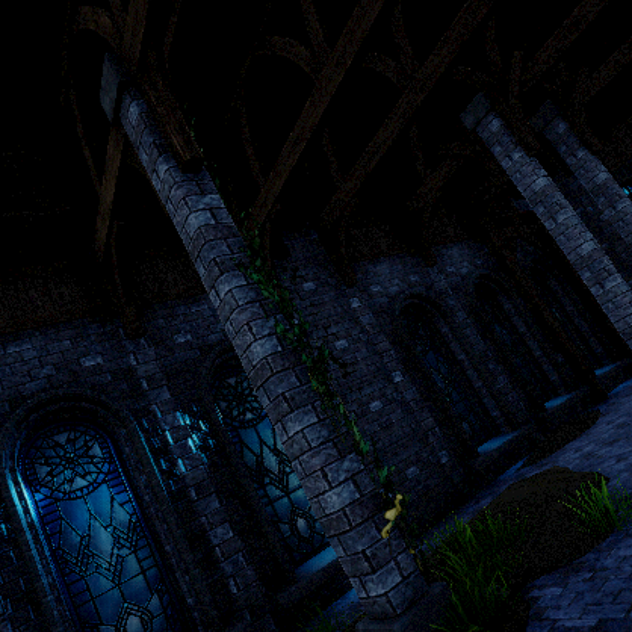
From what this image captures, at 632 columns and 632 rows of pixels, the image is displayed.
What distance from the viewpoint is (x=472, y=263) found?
14.2 meters

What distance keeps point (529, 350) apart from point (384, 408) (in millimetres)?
6132

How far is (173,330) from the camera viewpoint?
869 cm

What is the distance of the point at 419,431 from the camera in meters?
10.1

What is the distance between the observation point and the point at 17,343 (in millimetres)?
7383

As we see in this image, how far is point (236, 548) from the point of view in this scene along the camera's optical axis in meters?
7.16

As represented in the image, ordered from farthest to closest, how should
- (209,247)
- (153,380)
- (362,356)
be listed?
(362,356) → (153,380) → (209,247)

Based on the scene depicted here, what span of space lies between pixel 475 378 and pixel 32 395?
30.5 ft

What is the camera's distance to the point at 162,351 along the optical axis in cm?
839

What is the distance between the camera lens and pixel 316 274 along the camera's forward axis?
436 inches

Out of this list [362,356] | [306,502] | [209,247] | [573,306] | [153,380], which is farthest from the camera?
[573,306]

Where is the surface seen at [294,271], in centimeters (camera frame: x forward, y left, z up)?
(1080, 48, 95)

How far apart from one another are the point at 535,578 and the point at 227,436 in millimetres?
4923

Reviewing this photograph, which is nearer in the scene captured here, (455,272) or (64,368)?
(64,368)

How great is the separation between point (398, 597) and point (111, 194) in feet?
20.8

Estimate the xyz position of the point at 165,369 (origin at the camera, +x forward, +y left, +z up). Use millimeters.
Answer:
(8241, 2569, -939)

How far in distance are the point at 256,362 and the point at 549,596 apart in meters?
3.38

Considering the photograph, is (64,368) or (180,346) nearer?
(64,368)

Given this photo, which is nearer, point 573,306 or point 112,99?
point 112,99

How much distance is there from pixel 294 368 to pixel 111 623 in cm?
481

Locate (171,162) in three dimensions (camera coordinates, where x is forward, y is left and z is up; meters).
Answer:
(5.44, 1.57, 1.65)

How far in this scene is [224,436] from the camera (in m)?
7.80

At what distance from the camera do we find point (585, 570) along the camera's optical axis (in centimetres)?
415
